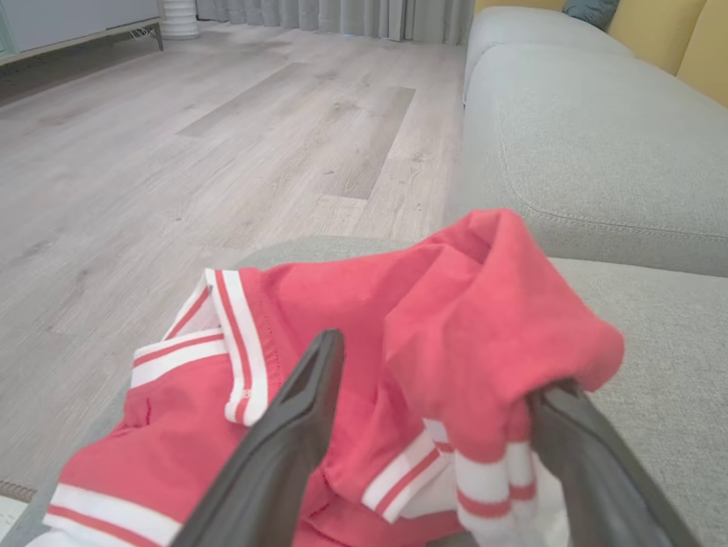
Along the camera's viewing axis, the spot at <183, 435> is 0.18 metres out.
Measured from the camera, the closer of the spot at <23, 134> and the garment @ <479, 321> is the garment @ <479, 321>.
For the spot at <464, 46> versus the spot at <677, 357>, closer to the camera is the spot at <677, 357>.
